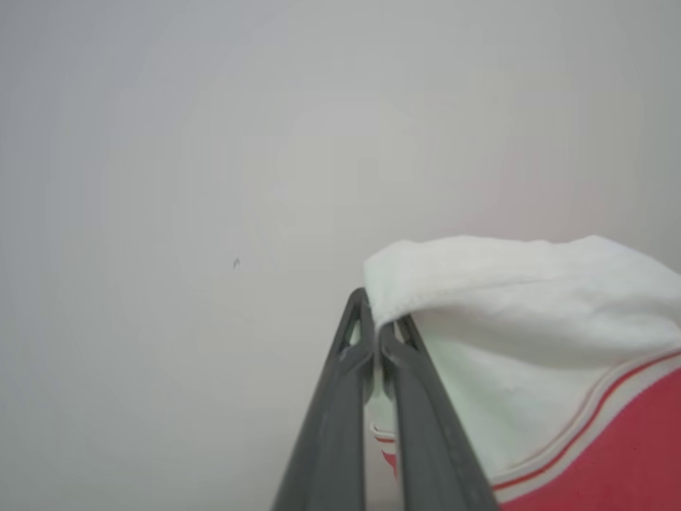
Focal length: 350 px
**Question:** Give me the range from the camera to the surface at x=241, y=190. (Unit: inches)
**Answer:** 12.9 inches

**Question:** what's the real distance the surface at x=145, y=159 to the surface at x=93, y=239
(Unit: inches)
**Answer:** 3.3 inches

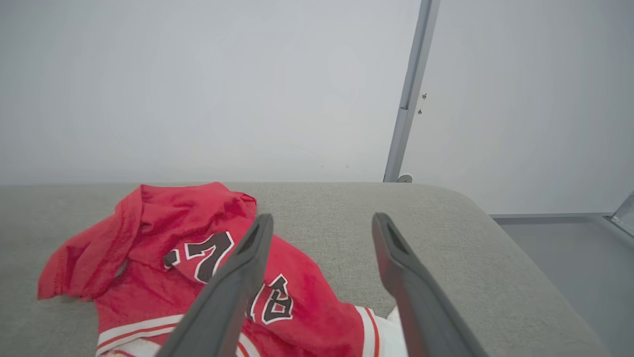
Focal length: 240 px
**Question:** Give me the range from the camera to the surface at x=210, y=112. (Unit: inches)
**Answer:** 20.6 inches

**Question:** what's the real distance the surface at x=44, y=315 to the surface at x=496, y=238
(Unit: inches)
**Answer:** 21.5 inches

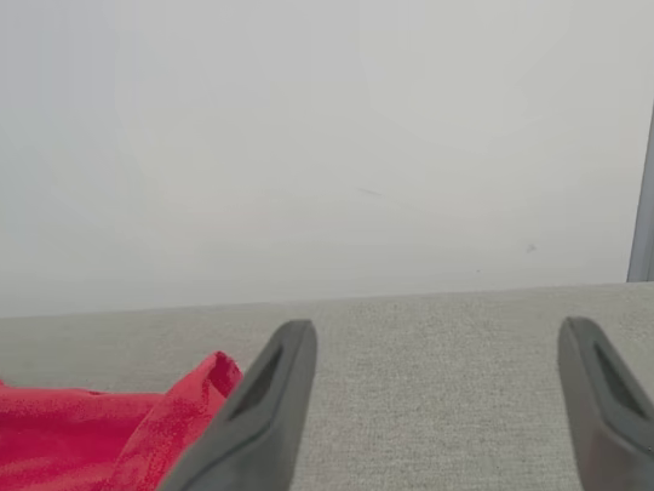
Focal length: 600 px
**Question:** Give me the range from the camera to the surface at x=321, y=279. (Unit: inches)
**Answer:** 23.4 inches

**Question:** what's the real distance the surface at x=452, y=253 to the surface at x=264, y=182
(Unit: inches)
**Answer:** 7.5 inches

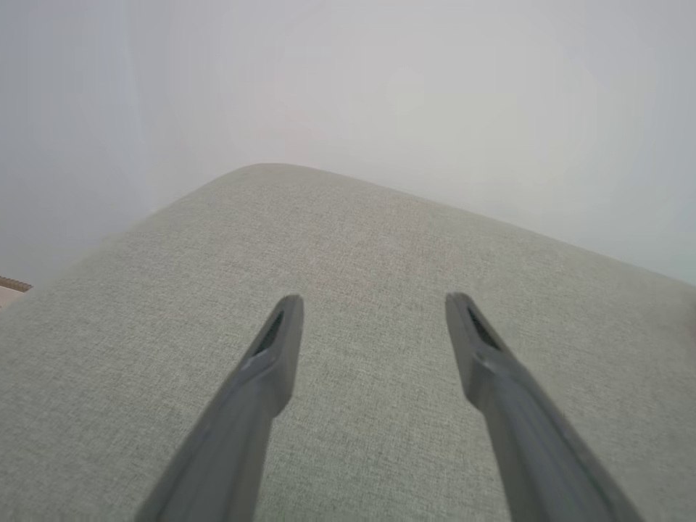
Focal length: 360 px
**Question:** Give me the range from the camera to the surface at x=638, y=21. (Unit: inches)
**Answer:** 16.5 inches

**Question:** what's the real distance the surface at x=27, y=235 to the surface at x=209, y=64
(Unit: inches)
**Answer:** 15.9 inches

